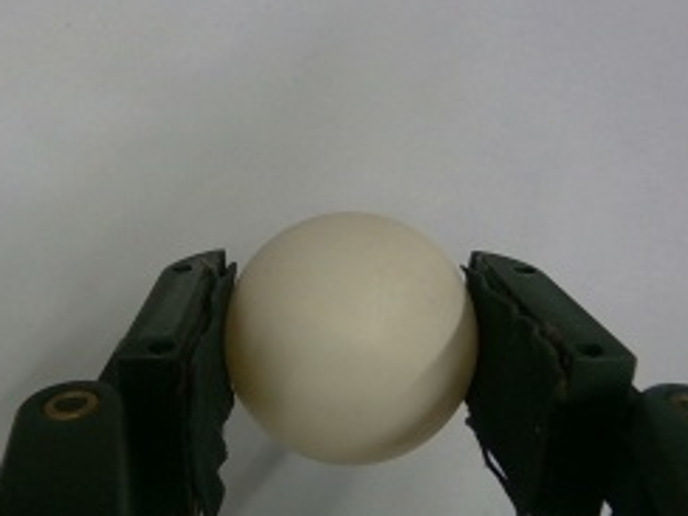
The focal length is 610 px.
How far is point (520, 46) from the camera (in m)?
0.187
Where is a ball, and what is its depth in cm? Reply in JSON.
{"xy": [351, 331], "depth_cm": 8.0}
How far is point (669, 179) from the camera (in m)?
0.176
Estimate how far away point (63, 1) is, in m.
0.184
